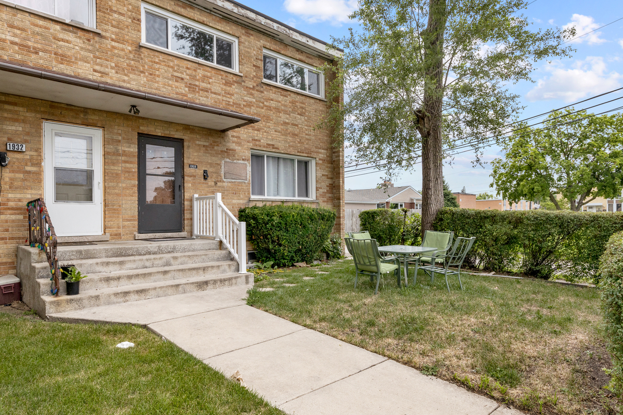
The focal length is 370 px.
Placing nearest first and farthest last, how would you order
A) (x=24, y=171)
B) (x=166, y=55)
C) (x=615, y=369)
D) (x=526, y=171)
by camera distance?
1. (x=615, y=369)
2. (x=24, y=171)
3. (x=166, y=55)
4. (x=526, y=171)

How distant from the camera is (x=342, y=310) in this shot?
17.1ft

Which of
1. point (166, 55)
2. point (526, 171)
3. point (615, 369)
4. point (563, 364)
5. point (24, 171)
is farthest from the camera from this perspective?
point (526, 171)

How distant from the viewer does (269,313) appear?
5.17m

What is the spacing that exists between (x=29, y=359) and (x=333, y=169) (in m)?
9.53

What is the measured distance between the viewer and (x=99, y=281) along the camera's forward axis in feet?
18.1

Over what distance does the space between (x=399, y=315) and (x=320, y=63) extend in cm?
913

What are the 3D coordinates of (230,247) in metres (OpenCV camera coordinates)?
(-1.66, 0.82, 7.57)

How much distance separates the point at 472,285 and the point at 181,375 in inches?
224

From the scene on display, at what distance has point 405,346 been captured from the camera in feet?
13.0

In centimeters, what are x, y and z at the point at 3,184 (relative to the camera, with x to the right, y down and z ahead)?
(-521, -39, 616)

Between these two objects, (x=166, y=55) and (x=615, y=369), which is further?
(x=166, y=55)

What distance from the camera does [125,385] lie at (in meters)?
2.93

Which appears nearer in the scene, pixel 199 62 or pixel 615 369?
pixel 615 369

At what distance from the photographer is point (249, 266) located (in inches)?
349

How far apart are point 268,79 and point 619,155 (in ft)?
94.8

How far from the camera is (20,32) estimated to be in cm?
644

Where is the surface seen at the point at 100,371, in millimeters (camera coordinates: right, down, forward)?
(-1852, 1437, 3181)

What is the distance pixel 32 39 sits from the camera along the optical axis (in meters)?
6.55

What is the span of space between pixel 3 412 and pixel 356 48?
32.0 ft

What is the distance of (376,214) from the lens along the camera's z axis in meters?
11.7

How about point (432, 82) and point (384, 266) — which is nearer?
point (384, 266)

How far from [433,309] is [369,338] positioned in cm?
152
